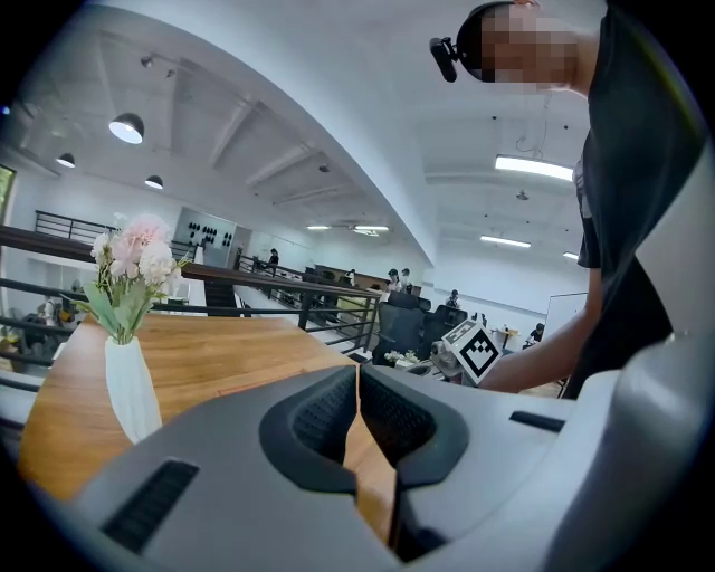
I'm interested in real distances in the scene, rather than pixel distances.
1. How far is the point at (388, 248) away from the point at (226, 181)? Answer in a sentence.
The distance from the point at (388, 248) to the point at (226, 181) is 5.73 metres.
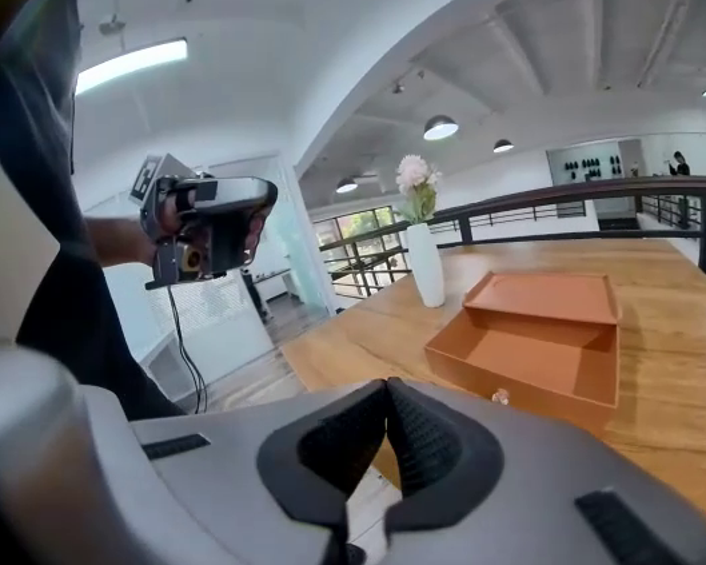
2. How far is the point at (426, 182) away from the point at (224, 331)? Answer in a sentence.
The distance from the point at (426, 182) to the point at (224, 331) is 2.87 metres.
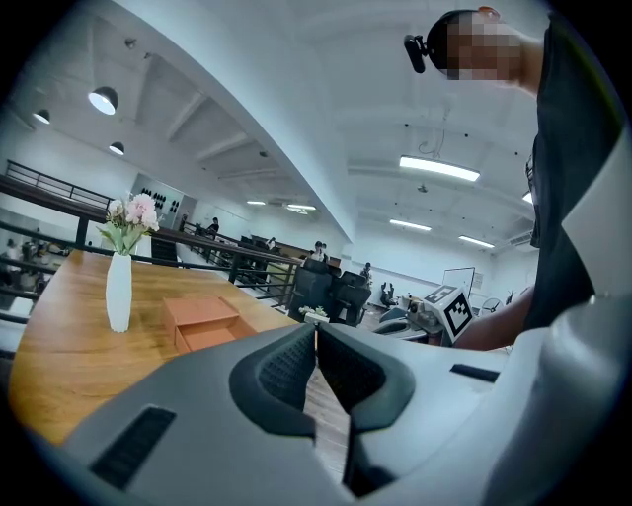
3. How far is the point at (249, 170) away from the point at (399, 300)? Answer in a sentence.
The distance from the point at (249, 170) to the point at (399, 300) is 7.05 metres.
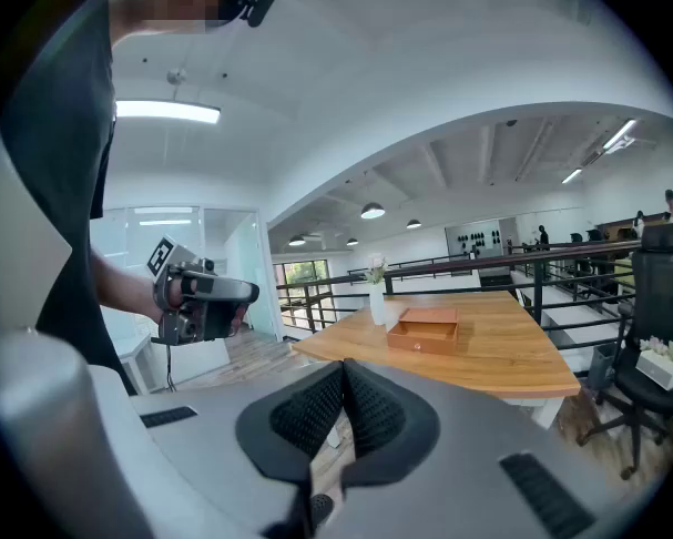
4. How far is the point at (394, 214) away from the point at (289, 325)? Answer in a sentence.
The distance from the point at (394, 214) to the point at (289, 325) is 5.26 metres.
